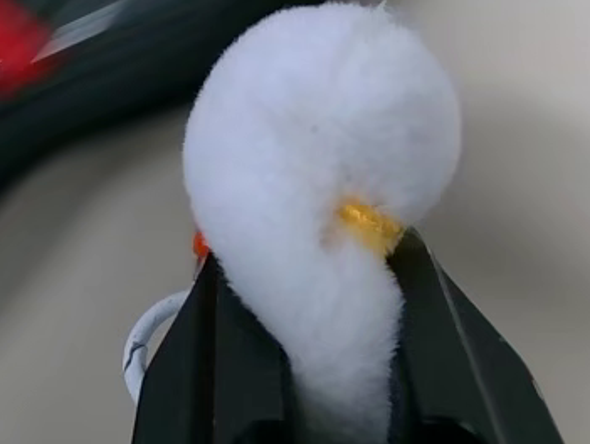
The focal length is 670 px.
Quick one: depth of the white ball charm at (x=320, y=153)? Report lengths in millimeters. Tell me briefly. Estimated at 67 mm.
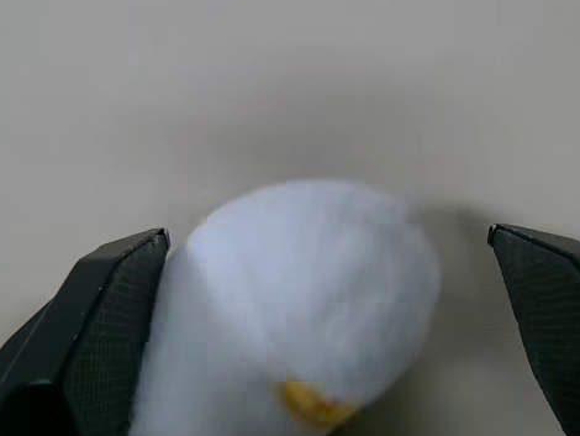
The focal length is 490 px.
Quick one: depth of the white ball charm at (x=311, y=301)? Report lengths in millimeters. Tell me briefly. Estimated at 77 mm.
